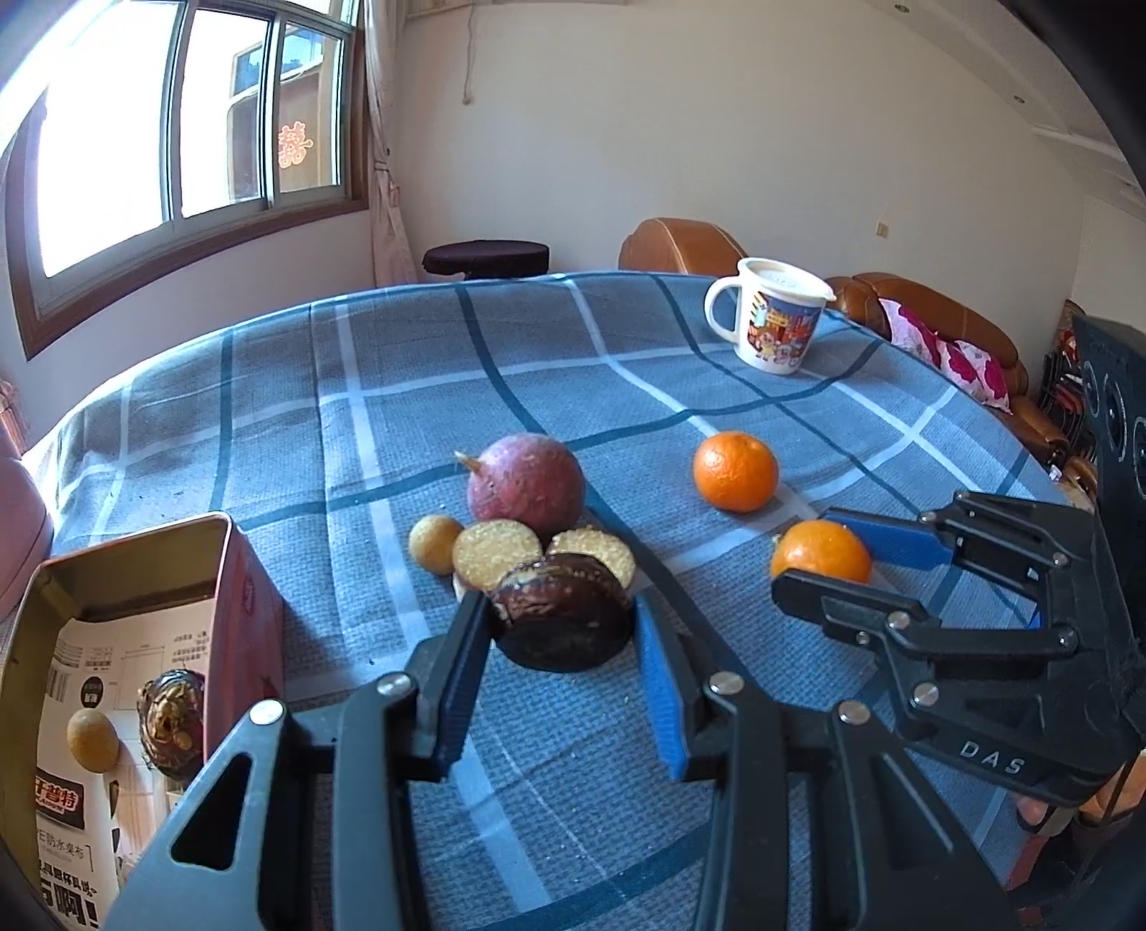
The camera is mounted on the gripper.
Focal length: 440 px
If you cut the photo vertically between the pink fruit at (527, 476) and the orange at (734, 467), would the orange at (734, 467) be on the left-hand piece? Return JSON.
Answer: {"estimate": "no"}
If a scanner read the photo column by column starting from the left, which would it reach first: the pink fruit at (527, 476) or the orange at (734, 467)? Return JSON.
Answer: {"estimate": "the pink fruit"}
